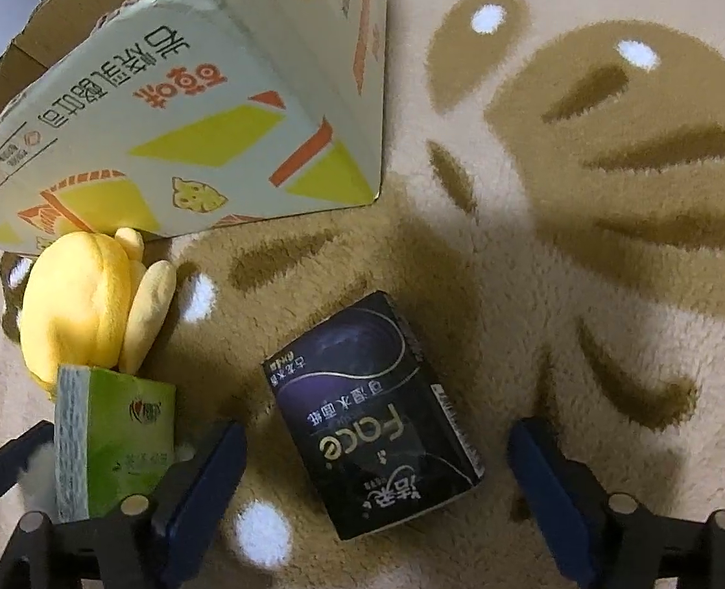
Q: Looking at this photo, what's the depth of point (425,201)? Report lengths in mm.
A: 142mm
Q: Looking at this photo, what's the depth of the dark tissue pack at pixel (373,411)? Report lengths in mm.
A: 107mm
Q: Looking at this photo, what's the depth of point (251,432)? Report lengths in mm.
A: 143mm
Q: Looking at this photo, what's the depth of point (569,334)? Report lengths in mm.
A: 114mm
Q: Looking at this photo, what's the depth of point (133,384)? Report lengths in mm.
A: 129mm
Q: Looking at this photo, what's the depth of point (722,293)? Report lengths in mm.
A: 96mm
